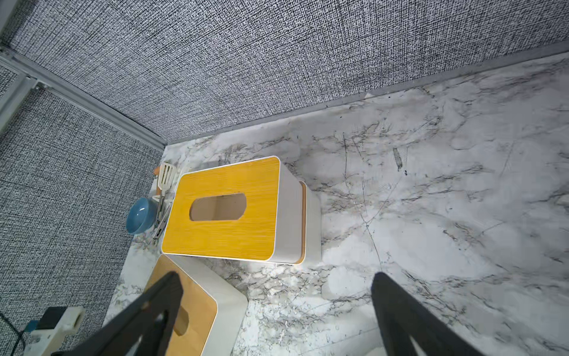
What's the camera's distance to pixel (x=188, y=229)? Looks like 30.6 centimetres.
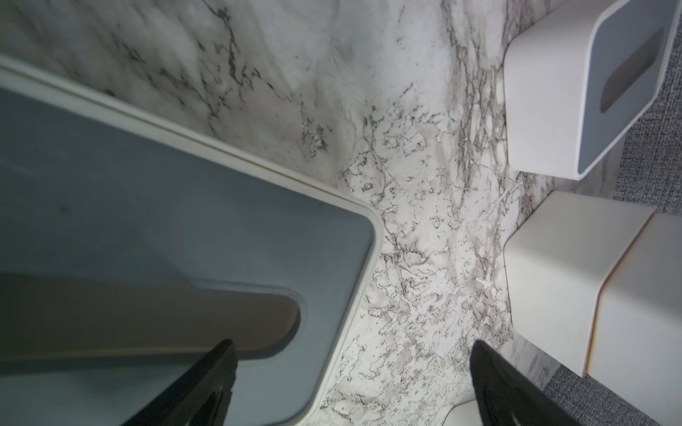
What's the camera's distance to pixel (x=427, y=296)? Looks like 25.3 centimetres.
